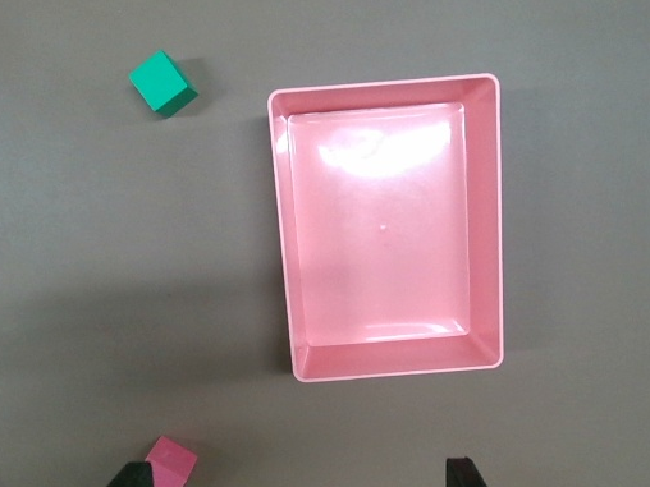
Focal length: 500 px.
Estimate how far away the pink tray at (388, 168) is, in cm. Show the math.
True span ≈ 32.3 cm
Edge pixels: (382, 83), (404, 374)
Apparent span = √((404 − 382)² + (374 − 83)²) = 292 px
Distance = focal length × true span ÷ apparent span = 500 × 32.3 ÷ 292 = 55.3 cm
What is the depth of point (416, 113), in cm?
60.0
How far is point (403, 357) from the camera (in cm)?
60.3
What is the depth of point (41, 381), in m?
0.671
